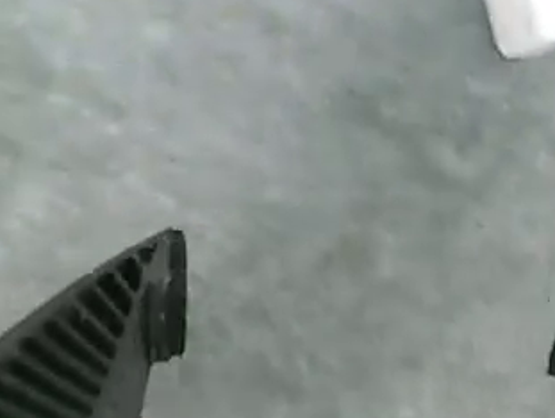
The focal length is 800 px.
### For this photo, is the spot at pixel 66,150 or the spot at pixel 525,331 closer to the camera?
It looks like the spot at pixel 66,150 is nearer.

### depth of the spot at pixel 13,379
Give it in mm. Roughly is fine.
94 mm or so.

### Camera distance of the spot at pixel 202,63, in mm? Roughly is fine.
The spot at pixel 202,63 sits about 316 mm away.

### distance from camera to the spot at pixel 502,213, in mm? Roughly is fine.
Looks like 357 mm.

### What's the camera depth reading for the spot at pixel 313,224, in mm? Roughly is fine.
329 mm, roughly.

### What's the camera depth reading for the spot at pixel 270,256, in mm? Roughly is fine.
Looks like 322 mm.

